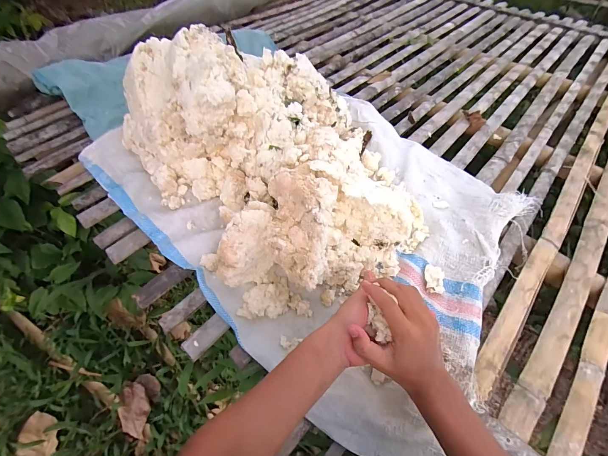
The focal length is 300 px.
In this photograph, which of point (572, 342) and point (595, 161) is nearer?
point (572, 342)

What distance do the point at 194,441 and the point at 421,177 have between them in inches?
26.74

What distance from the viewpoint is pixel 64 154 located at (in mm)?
774

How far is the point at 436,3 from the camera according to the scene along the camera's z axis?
1.35m

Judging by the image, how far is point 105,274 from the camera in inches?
51.63

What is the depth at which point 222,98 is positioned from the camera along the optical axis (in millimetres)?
572

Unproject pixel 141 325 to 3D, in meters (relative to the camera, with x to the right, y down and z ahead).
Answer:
(-0.721, 0.434, 1.317)

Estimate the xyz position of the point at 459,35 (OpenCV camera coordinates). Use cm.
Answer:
(60.8, -75.8, 119.7)

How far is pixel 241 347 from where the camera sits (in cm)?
50.5

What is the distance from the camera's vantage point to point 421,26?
1237 mm

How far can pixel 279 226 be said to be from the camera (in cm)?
48.6

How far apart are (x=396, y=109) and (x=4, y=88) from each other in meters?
1.12

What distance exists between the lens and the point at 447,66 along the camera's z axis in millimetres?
1054

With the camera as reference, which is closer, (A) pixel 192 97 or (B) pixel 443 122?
(A) pixel 192 97

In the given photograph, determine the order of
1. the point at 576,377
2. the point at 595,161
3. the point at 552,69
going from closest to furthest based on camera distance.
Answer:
the point at 576,377 < the point at 595,161 < the point at 552,69

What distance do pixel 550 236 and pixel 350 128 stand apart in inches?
20.17

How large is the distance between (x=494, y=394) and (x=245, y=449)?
0.39 metres

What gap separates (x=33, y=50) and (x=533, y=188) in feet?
4.60

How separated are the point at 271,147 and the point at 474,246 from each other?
457 mm

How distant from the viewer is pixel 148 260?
131.8 centimetres

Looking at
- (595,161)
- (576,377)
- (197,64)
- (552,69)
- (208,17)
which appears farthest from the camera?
(208,17)

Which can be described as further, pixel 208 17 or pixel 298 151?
pixel 208 17

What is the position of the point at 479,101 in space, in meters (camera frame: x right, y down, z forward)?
(0.536, -0.387, 0.931)
